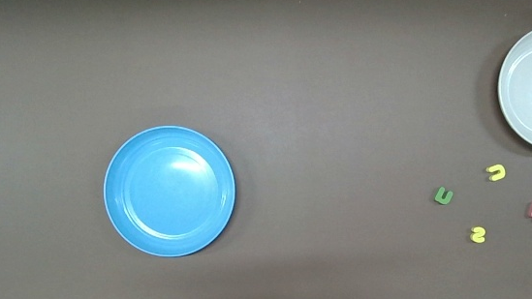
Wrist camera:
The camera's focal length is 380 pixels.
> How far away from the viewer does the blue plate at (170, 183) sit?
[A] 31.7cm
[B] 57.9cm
[B] 57.9cm
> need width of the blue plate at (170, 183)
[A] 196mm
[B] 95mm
[A] 196mm
